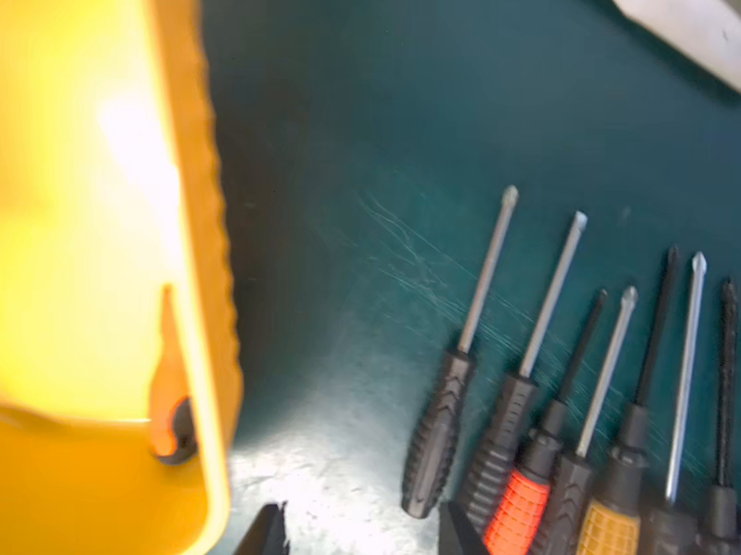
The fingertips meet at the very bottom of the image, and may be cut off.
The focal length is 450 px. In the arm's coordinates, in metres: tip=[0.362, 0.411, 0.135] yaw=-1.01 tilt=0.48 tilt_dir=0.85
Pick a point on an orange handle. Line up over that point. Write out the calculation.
Orange handle: pixel (512, 530)
Where the gripper would land: (386, 408)
Offset right in the image ≈ 0.056 m
Offset up in the image ≈ -0.045 m
Image right, in the arm's axes = (cos(yaw), sin(yaw)) = (cos(-1.01), sin(-1.01)) = (0.532, -0.847)
Image up, in the arm's axes = (-sin(yaw), cos(yaw)) = (0.847, 0.532)
Move = offset right · image right + offset up · image up = 0.056 · (0.532, -0.847) + (-0.045) · (0.847, 0.532) = (-0.008, -0.071) m
Target = tip + move = (0.362, 0.411) + (-0.008, -0.071) = (0.354, 0.340) m
Distance to move = √((-0.008)² + (-0.071)²) = 0.071 m
Lined up before the move (within 0.02 m)? 0.071 ≥ 0.02, so no
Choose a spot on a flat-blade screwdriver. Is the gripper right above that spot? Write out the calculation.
Flat-blade screwdriver: pixel (432, 448)
Where the gripper would land: (386, 408)
Offset right in the image ≈ 0.021 m
Offset up in the image ≈ -0.013 m
Image right, in the arm's axes = (cos(yaw), sin(yaw)) = (cos(-1.01), sin(-1.01)) = (0.532, -0.847)
Image up, in the arm's axes = (-sin(yaw), cos(yaw)) = (0.847, 0.532)
Move = offset right · image right + offset up · image up = 0.021 · (0.532, -0.847) + (-0.013) · (0.847, 0.532) = (0.000, -0.025) m
Target = tip + move = (0.362, 0.411) + (0.000, -0.025) = (0.362, 0.386) m
Distance to move = √(0.000² + (-0.025)²) = 0.025 m
Lined up (within 0.02 m)? 0.025 ≥ 0.02, so no
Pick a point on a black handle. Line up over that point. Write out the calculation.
Black handle: pixel (485, 481)
Where the gripper would land: (386, 408)
Offset right in the image ≈ 0.044 m
Offset up in the image ≈ -0.025 m
Image right, in the arm's axes = (cos(yaw), sin(yaw)) = (cos(-1.01), sin(-1.01)) = (0.532, -0.847)
Image up, in the arm's axes = (-sin(yaw), cos(yaw)) = (0.847, 0.532)
Move = offset right · image right + offset up · image up = 0.044 · (0.532, -0.847) + (-0.025) · (0.847, 0.532) = (0.002, -0.051) m
Target = tip + move = (0.362, 0.411) + (0.002, -0.051) = (0.364, 0.360) m
Distance to move = √(0.002² + (-0.051)²) = 0.051 m
Lined up before the move (within 0.02 m)? 0.051 ≥ 0.02, so no
